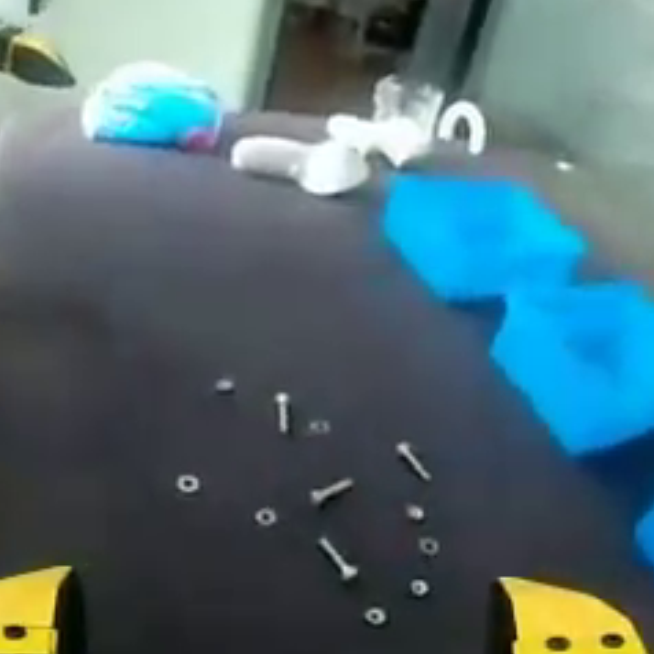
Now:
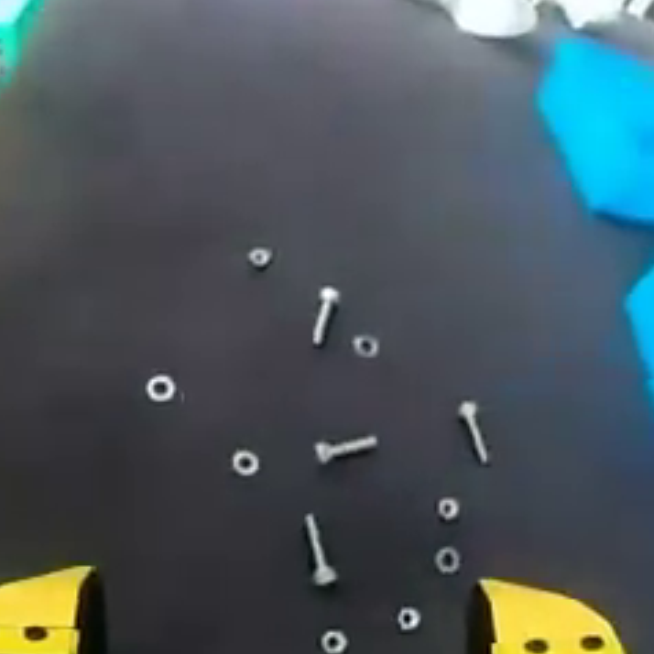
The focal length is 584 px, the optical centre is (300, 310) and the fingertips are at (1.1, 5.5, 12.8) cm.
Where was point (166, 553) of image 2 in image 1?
[227, 591]
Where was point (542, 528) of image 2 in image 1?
[489, 512]
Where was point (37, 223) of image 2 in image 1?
[48, 394]
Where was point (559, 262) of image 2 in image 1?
[433, 343]
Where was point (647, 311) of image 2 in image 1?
[508, 356]
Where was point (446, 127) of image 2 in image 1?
[322, 269]
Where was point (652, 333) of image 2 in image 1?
[518, 369]
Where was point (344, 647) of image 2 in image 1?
[381, 618]
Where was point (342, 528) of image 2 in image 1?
[347, 542]
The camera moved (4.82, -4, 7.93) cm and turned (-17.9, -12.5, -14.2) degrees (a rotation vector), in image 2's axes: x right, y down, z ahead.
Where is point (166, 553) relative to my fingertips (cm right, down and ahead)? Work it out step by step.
In image 1: (227, 591)
Lens distortion: large, but it mostly cancels out here
Corrected for the turn = (227, 591) rotated by (17.9, 12.5, 14.2) degrees = (317, 381)
Shift in y = 381 − 553 = -172 px
Pixels from centre = 381 − 310 = 71 px
Depth = (focal length × move down − pixels from centre × move ahead) / shift = (584 × (-4) − 71 × 7.93) / (-172) = (-2336 − 563.03) / (-172) = -2899.03 / (-172) = 16.9 cm
Right of the camera ≈ -4.2 cm
Down from the camera ≈ 7.7 cm
Offset = (right, down, depth) − fingertips = (-4.2, 7.7, 16.9) − (1.1, 5.5, 12.8) = (-5.3, 2.2, 4.1) cm
Would closing now pinch that exact spot? no
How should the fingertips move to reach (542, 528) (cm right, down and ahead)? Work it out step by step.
In image 1: (489, 512)
Lens distortion: large, but it mostly cancels out here
Corrected for the turn = (489, 512) rotated by (17.9, 12.5, 14.2) degrees = (586, 388)
Shift in y = 388 − 528 = -140 px
Pixels from centre = 388 − 310 = 78 px
Depth = (focal length × move down − pixels from centre × move ahead) / shift = (584 × (-4) − 78 × 7.93) / (-140) = (-2336 − 618.54) / (-140) = -2954.54 / (-140) = 21.1 cm
Right of the camera ≈ 9.9 cm
Down from the camera ≈ 8.9 cm
Offset = (right, down, depth) − fingertips = (9.9, 8.9, 21.1) − (1.1, 5.5, 12.8) = (8.8, 3.4, 8.3) cm
Would closing now pinch that exact spot? no
